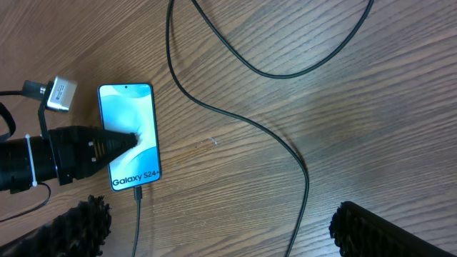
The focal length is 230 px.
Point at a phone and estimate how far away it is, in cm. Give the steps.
Location: (126, 99)
Endpoints: (124, 84), (135, 185)
Span in the image = sqrt((135 - 124)^2 + (185 - 84)^2) = 102 px
Real span: about 15.6 cm
Distance from the camera = focal length * real span / span in the image = 230 * 15.6 / 102 = 35.2 cm
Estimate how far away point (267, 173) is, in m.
0.32
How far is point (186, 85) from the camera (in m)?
0.34
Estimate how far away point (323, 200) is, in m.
0.30
